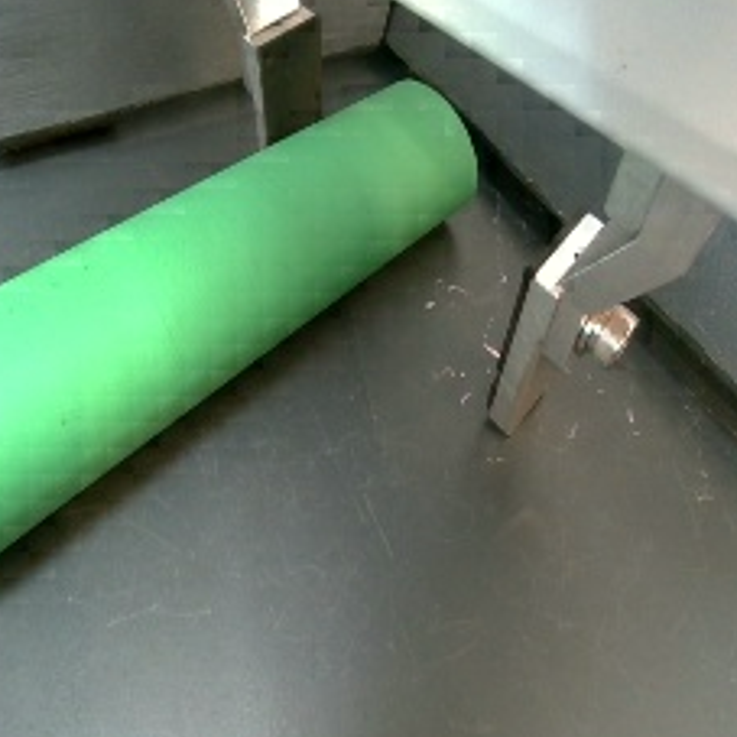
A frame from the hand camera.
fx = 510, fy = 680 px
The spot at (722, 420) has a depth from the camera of 0.14 m.
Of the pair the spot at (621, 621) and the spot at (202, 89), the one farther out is the spot at (202, 89).
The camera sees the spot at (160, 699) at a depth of 0.09 m.
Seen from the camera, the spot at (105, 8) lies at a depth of 0.18 m.
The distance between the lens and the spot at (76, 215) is 0.16 m.
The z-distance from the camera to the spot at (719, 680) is 0.10 m.
